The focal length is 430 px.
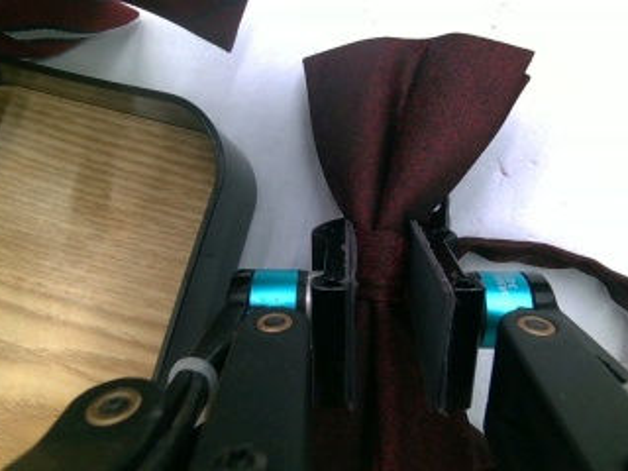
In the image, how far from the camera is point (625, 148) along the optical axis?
11.1cm

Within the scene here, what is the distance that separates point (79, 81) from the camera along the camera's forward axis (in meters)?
0.109

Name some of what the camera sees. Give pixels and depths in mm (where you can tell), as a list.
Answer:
- dark red bow tie (415, 118)
- wood-grain floor (50, 244): 128 mm

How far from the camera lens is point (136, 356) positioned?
0.122 m

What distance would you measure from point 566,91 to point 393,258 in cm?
7.4

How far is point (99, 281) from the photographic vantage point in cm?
12.5

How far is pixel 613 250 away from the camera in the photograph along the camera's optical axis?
11.0cm

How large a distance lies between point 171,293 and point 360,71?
0.078m

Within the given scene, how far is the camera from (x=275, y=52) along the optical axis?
0.430 feet

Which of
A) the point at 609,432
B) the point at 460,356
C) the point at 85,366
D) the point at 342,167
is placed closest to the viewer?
the point at 609,432

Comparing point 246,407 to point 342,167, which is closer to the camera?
point 246,407

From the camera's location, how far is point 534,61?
117 millimetres

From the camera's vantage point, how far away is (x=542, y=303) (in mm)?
70

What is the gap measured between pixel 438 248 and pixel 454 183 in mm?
17

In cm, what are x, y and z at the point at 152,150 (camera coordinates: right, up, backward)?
(-4.6, 2.5, -12.6)

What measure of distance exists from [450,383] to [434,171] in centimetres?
4.3

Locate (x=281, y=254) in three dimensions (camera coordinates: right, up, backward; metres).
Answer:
(-0.009, -0.005, -0.126)

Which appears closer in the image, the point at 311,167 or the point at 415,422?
the point at 415,422
